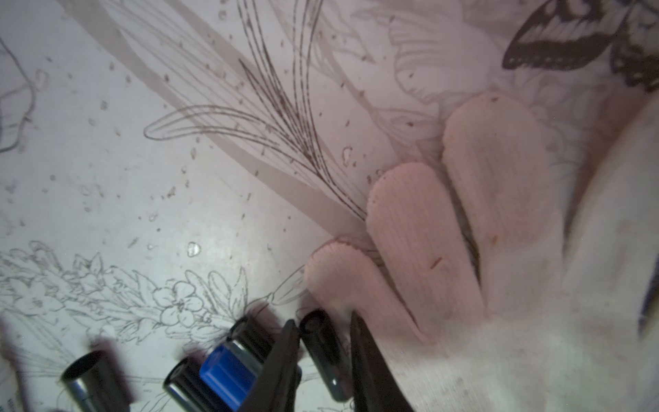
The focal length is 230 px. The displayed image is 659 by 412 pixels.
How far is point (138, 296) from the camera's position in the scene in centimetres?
9.8

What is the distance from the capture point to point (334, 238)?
0.090m

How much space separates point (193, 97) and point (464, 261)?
4.36 inches

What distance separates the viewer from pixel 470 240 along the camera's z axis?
0.294 feet

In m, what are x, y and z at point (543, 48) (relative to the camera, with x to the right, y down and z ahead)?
(0.070, -0.045, 0.073)

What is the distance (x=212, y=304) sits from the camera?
0.326ft

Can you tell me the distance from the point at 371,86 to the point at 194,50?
0.058 meters

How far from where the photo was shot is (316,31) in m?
0.072

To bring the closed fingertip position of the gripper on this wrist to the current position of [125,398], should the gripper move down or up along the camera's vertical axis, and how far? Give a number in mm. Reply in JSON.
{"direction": "down", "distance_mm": 37}

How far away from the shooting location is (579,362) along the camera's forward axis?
97mm

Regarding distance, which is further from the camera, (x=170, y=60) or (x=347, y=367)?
(x=347, y=367)

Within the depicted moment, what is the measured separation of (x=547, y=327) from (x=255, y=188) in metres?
0.128

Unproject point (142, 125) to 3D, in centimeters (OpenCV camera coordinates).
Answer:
(-6.2, -2.5, 8.0)

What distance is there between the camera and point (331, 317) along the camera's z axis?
3.80 inches

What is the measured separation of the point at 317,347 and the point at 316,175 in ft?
0.211

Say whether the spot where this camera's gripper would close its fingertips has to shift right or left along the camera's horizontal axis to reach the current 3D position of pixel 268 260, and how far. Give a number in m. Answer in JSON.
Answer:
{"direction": "left", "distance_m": 0.023}

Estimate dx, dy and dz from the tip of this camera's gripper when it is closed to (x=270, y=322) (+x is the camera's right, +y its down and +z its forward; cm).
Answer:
(-2.4, -0.2, 0.6)

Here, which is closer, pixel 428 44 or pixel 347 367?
pixel 428 44

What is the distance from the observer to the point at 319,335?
0.303 feet

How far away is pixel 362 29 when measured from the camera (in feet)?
0.236

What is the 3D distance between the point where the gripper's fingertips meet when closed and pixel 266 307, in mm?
27

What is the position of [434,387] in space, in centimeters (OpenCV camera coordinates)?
(5.1, 7.9, 10.5)

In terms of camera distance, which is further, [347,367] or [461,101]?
[347,367]

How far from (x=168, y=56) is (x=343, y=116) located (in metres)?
0.059

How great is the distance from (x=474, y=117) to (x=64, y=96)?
137 millimetres
